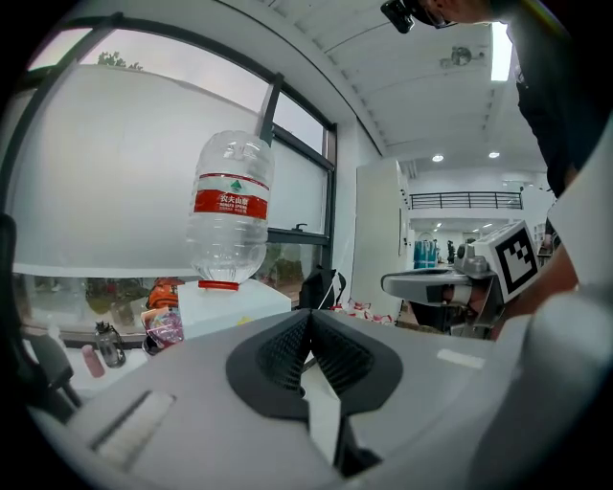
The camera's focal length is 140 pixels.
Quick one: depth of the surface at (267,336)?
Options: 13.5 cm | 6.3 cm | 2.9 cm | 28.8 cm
6.3 cm
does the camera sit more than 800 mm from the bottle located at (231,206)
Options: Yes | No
No
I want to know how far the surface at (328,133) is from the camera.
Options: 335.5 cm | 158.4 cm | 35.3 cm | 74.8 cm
158.4 cm
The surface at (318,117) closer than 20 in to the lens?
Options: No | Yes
No
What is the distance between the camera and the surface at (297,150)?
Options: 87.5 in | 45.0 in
45.0 in
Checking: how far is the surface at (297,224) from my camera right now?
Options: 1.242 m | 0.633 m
1.242 m
